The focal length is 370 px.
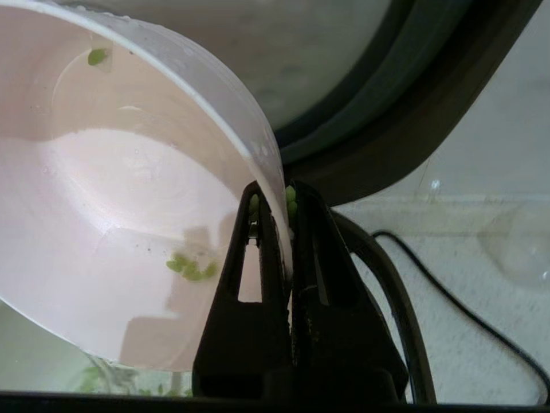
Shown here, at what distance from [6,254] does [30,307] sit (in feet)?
0.09

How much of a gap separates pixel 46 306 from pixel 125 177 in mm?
68

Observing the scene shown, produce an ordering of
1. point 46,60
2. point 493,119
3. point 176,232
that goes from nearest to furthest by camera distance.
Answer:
point 46,60 < point 176,232 < point 493,119

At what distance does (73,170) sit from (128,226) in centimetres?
3.8

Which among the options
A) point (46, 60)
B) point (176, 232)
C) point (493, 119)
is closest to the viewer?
point (46, 60)

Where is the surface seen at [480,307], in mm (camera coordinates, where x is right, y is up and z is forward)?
(193, -96, 363)

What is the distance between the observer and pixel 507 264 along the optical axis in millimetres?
386

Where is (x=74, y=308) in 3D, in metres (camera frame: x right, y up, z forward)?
(-0.093, -0.047, 0.163)

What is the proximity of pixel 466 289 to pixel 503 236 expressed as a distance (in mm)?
69

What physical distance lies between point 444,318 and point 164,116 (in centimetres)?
32.3

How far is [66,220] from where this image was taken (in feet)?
0.57

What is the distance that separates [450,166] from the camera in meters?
0.38

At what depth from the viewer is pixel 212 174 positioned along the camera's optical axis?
160 mm

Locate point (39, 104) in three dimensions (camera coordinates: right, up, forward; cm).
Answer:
(-9.9, 4.3, 14.7)

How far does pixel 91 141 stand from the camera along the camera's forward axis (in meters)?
0.16

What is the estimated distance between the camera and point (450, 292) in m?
0.37

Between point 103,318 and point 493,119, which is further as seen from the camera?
point 493,119

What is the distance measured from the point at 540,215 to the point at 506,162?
0.07 m

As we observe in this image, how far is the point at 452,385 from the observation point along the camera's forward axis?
0.32 metres

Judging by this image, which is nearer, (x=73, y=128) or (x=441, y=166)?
(x=73, y=128)

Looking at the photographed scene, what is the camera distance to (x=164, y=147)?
6.20 inches

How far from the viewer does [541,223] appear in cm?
38.2

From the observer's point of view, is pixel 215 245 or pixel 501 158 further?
pixel 501 158
